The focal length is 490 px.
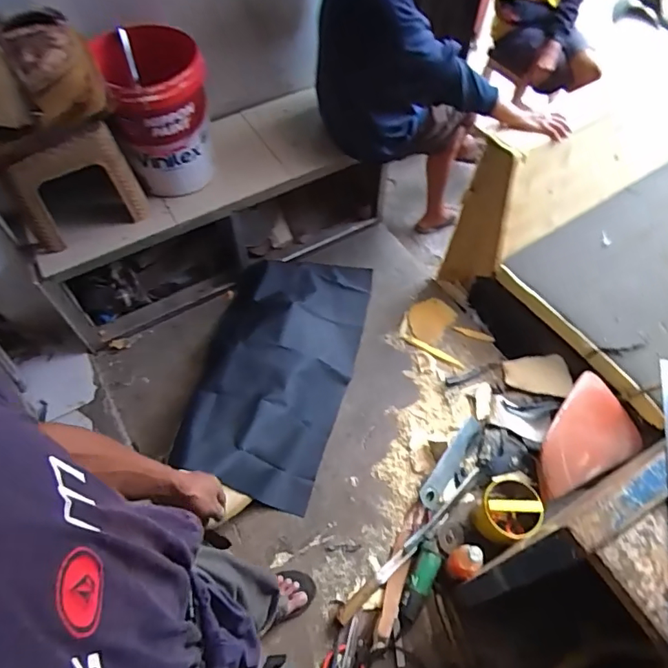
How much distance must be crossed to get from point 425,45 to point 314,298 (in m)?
0.831

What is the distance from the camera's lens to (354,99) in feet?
4.726

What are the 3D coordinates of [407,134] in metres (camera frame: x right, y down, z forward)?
(0.228, -0.616, 1.520)

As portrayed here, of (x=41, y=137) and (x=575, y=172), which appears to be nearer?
(x=41, y=137)

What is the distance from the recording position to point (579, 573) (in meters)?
1.229

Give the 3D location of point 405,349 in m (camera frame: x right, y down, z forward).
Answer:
(0.243, 0.054, 1.682)

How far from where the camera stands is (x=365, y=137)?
1509 millimetres

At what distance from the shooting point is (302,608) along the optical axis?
1272 mm

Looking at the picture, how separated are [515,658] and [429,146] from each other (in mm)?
1521

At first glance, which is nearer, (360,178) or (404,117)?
(404,117)

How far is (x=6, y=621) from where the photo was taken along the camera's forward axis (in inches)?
8.14

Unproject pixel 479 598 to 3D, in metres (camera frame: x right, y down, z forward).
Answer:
(0.325, 0.589, 1.098)

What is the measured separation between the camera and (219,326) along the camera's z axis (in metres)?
1.617

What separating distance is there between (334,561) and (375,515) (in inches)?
6.56

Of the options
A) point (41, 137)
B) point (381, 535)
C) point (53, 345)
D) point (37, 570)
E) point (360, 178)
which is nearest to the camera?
point (37, 570)

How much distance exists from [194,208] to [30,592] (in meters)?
1.332

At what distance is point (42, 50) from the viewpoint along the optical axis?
1.045 m

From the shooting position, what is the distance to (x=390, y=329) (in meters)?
1.703

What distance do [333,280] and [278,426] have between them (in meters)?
0.613

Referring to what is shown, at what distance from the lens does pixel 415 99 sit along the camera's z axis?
1385mm

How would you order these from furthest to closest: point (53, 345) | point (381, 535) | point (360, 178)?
point (360, 178), point (53, 345), point (381, 535)

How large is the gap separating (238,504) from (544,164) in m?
1.352

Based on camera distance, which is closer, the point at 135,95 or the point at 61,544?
the point at 61,544
